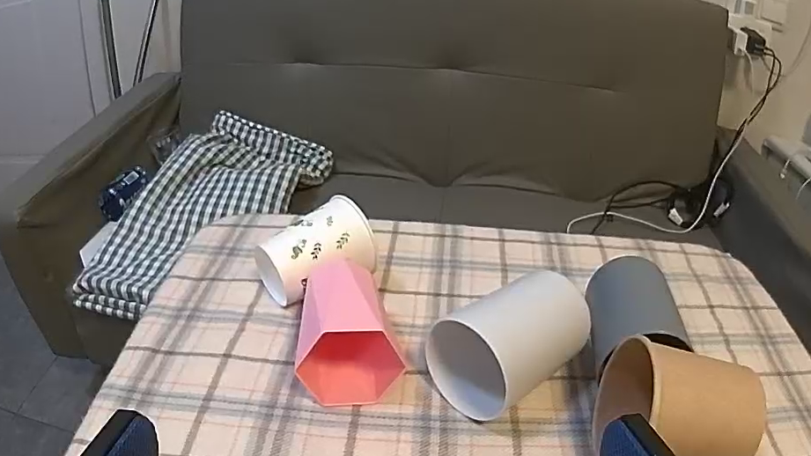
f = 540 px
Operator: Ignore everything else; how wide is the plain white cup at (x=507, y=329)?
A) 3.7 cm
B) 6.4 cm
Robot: B
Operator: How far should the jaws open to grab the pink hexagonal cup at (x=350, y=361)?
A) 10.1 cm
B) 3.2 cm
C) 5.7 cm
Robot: C
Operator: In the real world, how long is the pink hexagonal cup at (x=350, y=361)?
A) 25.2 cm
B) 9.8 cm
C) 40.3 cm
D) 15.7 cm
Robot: B
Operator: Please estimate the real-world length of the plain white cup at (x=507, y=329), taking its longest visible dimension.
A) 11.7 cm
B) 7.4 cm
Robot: A
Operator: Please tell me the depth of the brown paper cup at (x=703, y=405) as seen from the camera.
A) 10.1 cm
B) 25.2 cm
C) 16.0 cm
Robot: B
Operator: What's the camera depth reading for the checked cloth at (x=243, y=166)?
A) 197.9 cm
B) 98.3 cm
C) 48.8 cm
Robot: B
